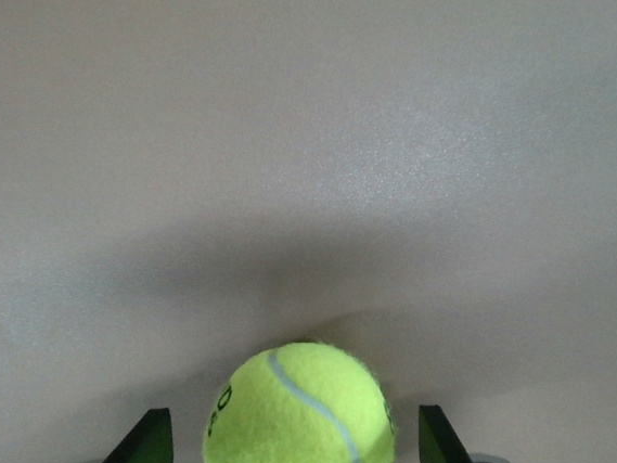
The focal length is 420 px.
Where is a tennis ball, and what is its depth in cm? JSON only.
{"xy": [297, 438], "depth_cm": 12.7}
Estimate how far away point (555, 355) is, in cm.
17.7
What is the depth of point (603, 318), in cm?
17.4
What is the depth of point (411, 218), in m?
0.17
